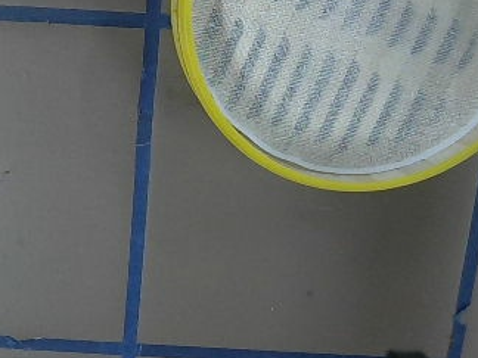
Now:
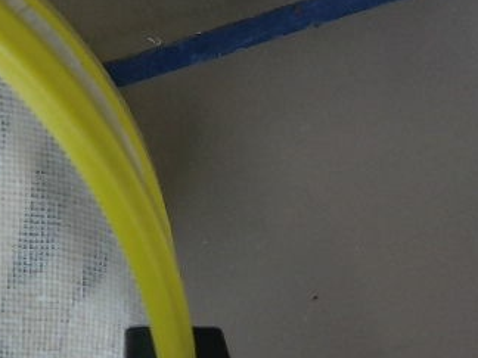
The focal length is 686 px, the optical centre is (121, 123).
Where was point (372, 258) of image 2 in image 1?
[44, 162]
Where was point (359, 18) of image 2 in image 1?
[71, 27]
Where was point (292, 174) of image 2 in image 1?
[14, 98]
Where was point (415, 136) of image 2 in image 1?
[85, 101]
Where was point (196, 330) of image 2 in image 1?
on the gripper
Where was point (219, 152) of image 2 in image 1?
out of view
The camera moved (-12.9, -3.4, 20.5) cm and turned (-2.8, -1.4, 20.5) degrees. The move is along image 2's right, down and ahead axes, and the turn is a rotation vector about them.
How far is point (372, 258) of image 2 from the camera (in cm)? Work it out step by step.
Match in image 1: (44, 162)
Lens distortion: small
Corrected for the turn = (44, 162) rotated by (2.8, 1.4, -20.5) degrees = (73, 151)
Parallax in x = 73 - 372 = -299 px
Pixels from centre = 73 - 121 = -48 px
Depth = (focal length * move right - pixels from centre * move ahead) / parallax = (686 * (-12.9) - (-48) * 20.5) / (-299) = (-8849.4 - (-984)) / (-299) = -7865.4 / (-299) = 26.3 cm
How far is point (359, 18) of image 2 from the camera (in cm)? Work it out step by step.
Match in image 1: (71, 27)
Lens distortion: small
Corrected for the turn = (71, 27) rotated by (2.8, 1.4, -20.5) degrees = (51, 14)
Parallax in x = 51 - 359 = -308 px
Pixels from centre = 51 - 121 = -70 px
Depth = (focal length * move right - pixels from centre * move ahead) / parallax = (686 * (-12.9) - (-70) * 20.5) / (-308) = (-8849.4 - (-1435)) / (-308) = -7414.4 / (-308) = 24.1 cm
